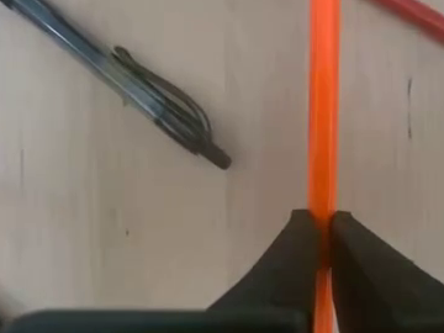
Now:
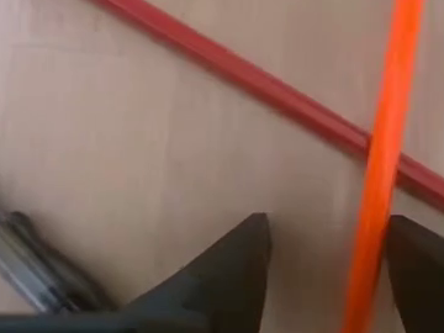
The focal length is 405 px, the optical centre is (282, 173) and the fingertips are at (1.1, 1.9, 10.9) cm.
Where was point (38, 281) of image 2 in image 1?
[146, 95]
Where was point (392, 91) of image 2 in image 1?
out of view
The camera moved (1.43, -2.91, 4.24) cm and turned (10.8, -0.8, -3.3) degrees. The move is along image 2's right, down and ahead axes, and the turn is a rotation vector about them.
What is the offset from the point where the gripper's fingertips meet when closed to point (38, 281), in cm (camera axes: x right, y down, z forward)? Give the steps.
Same point in image 1: (146, 95)
Lens distortion: small
With the camera's turn undone = (146, 95) rotated by (-10.8, 0.8, 3.3) degrees = (157, 165)
Disparity in x = 157 - 38 = 119 px
Pixels from centre = 157 - 282 = -125 px
Depth = (focal length * move right - pixels from centre * move ahead) / disparity = (405 * 1.43 - (-125) * 4.24) / 119 = (579.15 - (-530)) / 119 = 1109.15 / 119 = 9.3 cm
Right of the camera = (x - centre x) * depth / focal length = (38 - 282) * 9.3 / 405 = -5.6 cm
Down from the camera = (y - centre y) * depth / focal length = (281 - 173) * 9.3 / 405 = 2.5 cm
Offset = (right, down, depth) - fingertips = (-5.6, 2.5, 9.3) - (1.1, 1.9, 10.9) = (-6.7, 0.6, -1.6) cm
Between the fingers? no
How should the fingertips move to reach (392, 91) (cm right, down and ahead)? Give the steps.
Same point in image 1: out of view, so can't triangulate
Estimated depth: about 10.2 cm
Right of the camera = (x - centre x) * depth / focal length = (392 - 282) * 10.2 / 405 = 2.8 cm
Down from the camera = (y - centre y) * depth / focal length = (91 - 173) * 10.2 / 405 = -2.1 cm
Offset = (right, down, depth) - fingertips = (2.8, -2.1, 10.2) - (1.1, 1.9, 10.9) = (1.7, -4.0, -0.7) cm
Between the fingers? no
